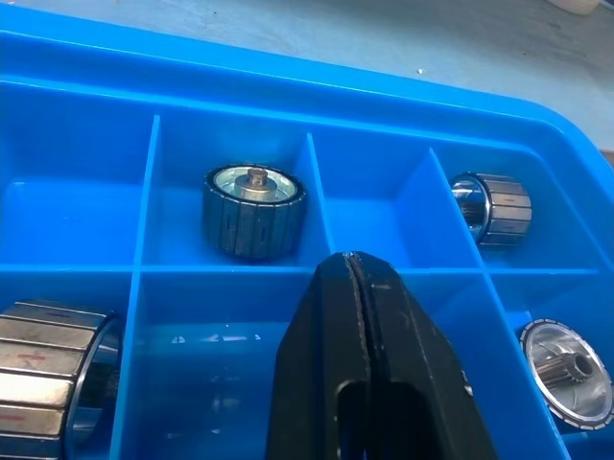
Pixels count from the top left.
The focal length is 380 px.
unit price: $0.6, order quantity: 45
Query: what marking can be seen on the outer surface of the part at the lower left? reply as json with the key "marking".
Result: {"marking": "faint reddish marks"}
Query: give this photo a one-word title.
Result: rotors
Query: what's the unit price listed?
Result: the unit price is $0.6.
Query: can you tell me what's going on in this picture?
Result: a black gripper hovers over a blue divided tray that has a few cylindrical metal parts sitting in its compartments.
Query: Relative to the camera, is the spot at column 120, row 285 nearer than the spot at column 602, row 348? Return a boolean.
Result: True
